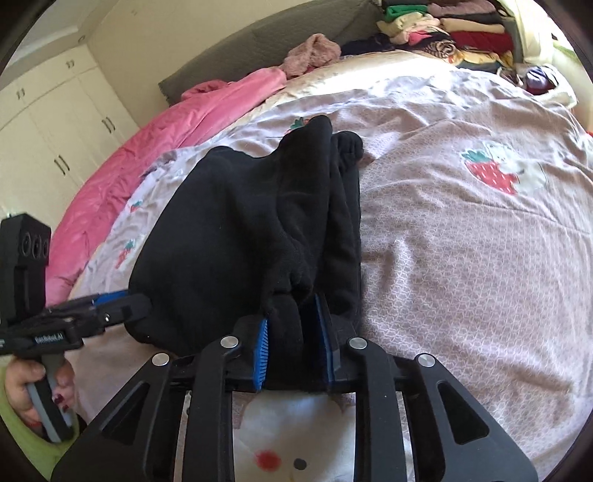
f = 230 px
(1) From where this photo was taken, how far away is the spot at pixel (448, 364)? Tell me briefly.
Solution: Around 0.078 m.
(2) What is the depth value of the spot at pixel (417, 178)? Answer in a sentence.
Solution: That's 0.168 m.
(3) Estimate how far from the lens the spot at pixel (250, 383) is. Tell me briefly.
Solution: About 0.061 m.
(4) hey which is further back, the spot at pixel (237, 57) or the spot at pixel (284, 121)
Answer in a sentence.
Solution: That's the spot at pixel (237, 57).
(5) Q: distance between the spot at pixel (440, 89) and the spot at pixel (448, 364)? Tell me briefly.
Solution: 0.433 m
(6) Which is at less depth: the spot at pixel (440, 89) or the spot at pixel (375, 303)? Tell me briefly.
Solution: Closer: the spot at pixel (375, 303)
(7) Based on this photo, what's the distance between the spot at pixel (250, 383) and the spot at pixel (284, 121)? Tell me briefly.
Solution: Somewhere around 0.432 m.
